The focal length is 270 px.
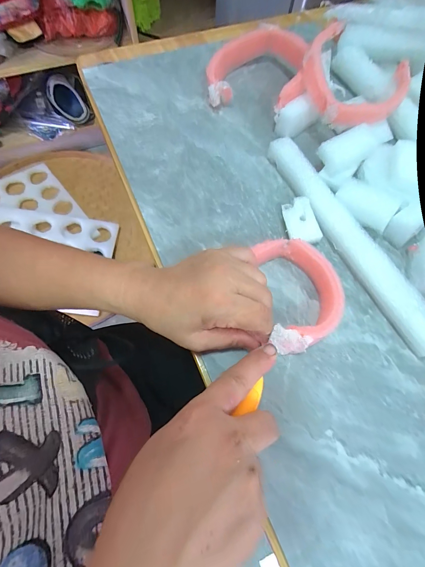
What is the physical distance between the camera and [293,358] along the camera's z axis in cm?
23.0

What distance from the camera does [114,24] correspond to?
0.967 m

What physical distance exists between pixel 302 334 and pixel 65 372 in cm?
20.3

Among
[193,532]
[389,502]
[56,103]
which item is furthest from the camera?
[56,103]

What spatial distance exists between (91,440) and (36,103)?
1419mm

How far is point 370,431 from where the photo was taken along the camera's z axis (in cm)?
21.4

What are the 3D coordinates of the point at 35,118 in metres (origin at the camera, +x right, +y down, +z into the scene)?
(-0.718, -0.667, 1.100)

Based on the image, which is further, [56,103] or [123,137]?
[56,103]

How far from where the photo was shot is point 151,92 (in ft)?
1.091

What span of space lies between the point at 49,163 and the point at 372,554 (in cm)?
148.4

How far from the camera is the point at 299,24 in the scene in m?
0.424

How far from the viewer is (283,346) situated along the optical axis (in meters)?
0.222

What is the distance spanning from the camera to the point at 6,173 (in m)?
1.164

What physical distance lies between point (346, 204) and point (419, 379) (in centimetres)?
16.9

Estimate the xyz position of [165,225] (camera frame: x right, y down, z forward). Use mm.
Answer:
(-47, -57, 269)

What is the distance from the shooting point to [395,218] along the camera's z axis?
259 mm

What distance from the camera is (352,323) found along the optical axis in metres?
0.244

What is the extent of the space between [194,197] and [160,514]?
0.815 ft

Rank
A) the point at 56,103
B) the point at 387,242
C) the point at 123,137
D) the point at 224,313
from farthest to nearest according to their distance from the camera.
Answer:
the point at 56,103, the point at 123,137, the point at 387,242, the point at 224,313

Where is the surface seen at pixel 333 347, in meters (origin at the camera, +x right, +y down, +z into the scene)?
(0.104, 0.055, 0.235)

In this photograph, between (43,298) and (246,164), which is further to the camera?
(246,164)

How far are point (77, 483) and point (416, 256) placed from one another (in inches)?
13.45
